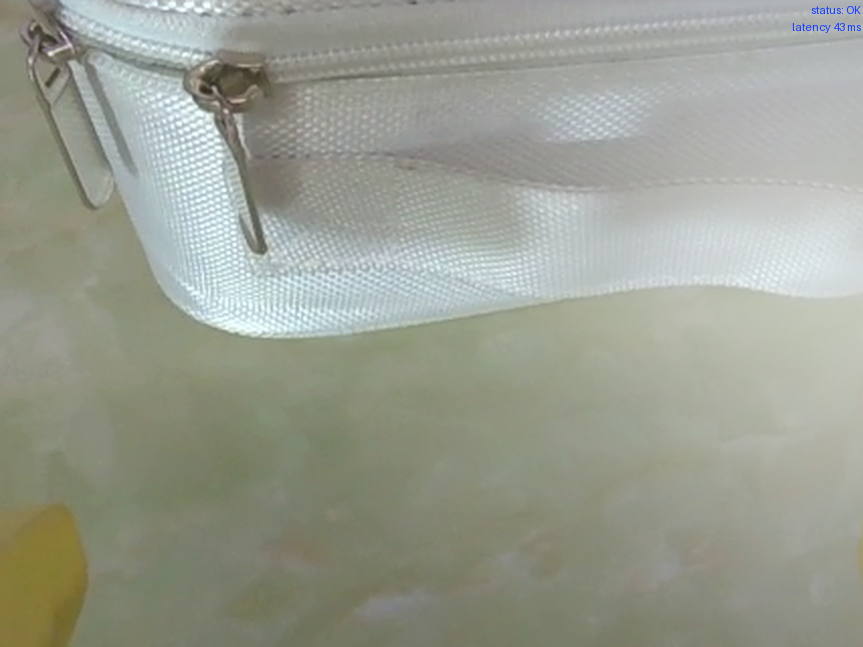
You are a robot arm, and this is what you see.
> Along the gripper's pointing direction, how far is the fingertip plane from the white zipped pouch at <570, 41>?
The white zipped pouch at <570, 41>: 6.2 cm.
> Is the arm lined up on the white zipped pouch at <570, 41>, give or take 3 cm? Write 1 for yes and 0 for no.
0
